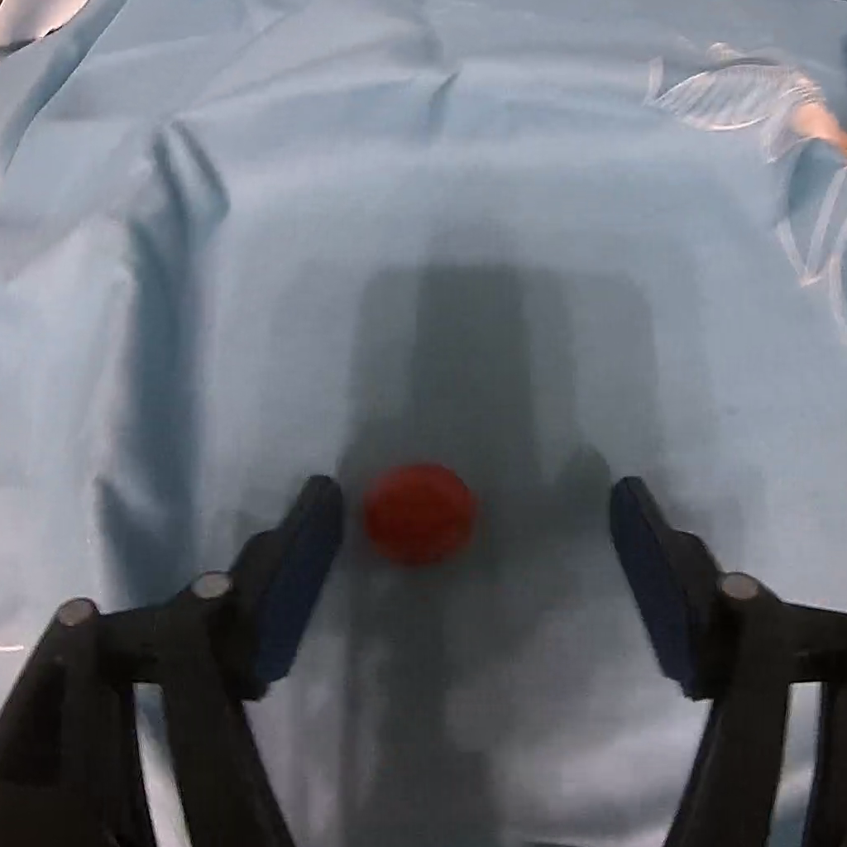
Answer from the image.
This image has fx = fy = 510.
Of the small red tomato at pixel <420, 512> and the blue floral sheet at pixel <397, 150>, the one nearer the lens is the small red tomato.
The width of the small red tomato at pixel <420, 512> is 26mm.
From the blue floral sheet at pixel <397, 150> to the small red tomato at pixel <420, 512> it is 128mm.
